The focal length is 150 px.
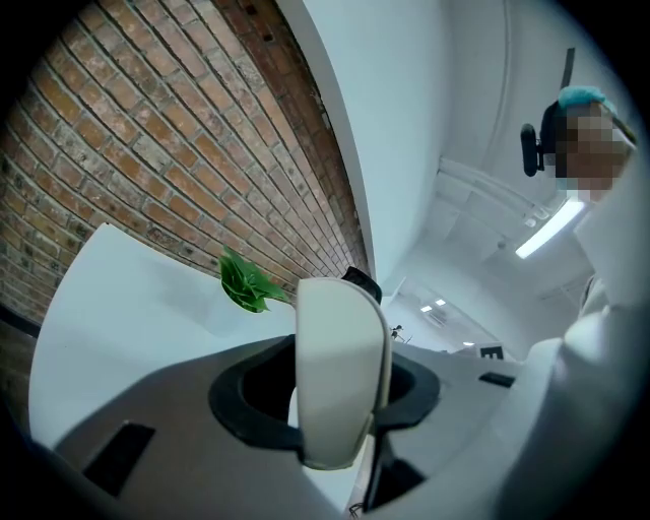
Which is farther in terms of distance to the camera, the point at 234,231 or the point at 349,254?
the point at 349,254

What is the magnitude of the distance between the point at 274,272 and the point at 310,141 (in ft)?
2.123

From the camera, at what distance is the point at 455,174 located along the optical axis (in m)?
1.446

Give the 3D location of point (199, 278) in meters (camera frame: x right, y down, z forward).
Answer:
(-0.346, 0.051, 0.354)

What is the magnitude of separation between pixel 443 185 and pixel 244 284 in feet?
8.850

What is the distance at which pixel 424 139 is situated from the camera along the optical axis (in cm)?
85.7

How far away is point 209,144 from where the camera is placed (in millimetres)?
315

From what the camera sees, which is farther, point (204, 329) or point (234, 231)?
point (234, 231)

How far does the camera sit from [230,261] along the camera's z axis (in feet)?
0.866

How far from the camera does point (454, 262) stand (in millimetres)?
2505

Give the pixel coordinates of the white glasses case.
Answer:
(340, 366)

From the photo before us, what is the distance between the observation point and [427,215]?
7.968 feet

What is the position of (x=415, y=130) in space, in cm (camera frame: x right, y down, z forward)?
(58.2, -83.3, 72.0)

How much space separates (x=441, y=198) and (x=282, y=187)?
2632mm

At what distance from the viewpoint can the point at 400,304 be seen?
19.809 feet

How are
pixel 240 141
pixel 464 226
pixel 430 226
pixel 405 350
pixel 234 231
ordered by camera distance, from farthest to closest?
pixel 430 226 → pixel 464 226 → pixel 234 231 → pixel 240 141 → pixel 405 350

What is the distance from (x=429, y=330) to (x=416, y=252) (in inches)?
182.58

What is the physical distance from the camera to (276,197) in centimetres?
57.6
